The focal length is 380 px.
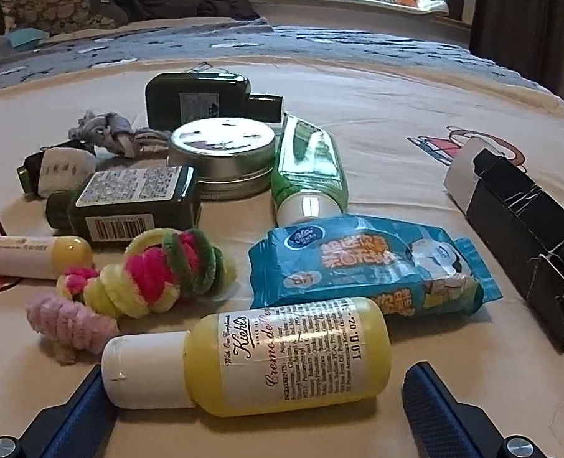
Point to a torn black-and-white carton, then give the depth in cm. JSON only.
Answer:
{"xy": [526, 237], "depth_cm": 14.8}

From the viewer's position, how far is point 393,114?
356 mm

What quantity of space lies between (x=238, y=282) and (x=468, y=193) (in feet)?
0.45

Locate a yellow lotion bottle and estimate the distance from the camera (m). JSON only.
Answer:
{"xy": [291, 355], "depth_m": 0.095}

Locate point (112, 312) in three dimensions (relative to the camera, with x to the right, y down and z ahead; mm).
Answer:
(-59, 28, 121)

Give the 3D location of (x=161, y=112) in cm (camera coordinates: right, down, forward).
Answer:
(-9.2, -9.2, 27.8)

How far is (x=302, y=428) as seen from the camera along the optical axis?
3.97 inches

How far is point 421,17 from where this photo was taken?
139.8cm

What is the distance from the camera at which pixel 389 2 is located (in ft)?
6.34

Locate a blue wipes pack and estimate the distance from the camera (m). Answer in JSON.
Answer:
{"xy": [358, 267], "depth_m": 0.128}

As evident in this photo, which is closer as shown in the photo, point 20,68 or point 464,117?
point 464,117

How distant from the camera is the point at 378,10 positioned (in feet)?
4.66

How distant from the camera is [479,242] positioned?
185mm

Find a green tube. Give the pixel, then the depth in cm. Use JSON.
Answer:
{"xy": [309, 168], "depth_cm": 20.5}

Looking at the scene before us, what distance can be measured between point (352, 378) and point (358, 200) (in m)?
0.13

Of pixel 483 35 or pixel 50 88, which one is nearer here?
pixel 50 88

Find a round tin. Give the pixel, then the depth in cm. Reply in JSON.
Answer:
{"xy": [225, 156], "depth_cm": 20.1}

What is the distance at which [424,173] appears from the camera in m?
0.25

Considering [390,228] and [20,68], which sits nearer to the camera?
[390,228]

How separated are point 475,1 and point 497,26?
153mm

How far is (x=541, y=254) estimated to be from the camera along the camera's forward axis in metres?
0.14

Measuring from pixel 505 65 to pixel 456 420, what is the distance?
169.2cm
